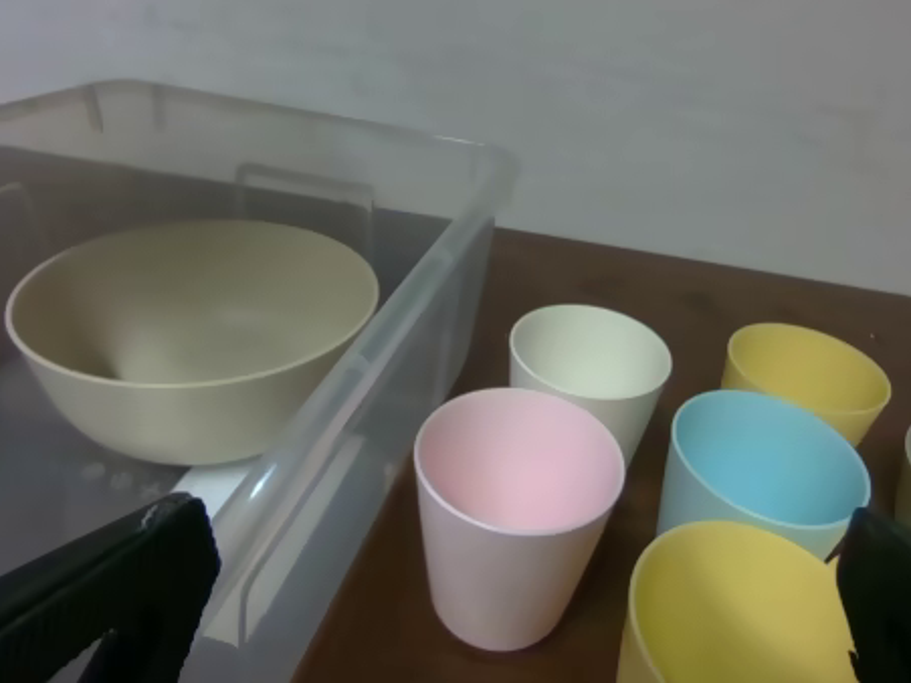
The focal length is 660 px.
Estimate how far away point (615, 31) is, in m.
0.53
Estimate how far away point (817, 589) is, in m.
0.21
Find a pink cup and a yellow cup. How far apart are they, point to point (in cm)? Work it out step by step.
Pink cup: at (520, 471), depth ~ 28.4 cm
Yellow cup: at (790, 362), depth ~ 35.1 cm
Difference in the image plane ~ 15.2 cm
Depth difference = 35.1 - 28.4 = 6.7 cm
Straight-line distance = sqrt(difference in the image plane**2 + depth difference**2) = sqrt(15.2**2 + 6.7**2) = 16.6 cm
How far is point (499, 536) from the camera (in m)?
0.21
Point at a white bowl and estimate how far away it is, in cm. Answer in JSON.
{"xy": [184, 322], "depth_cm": 37.8}
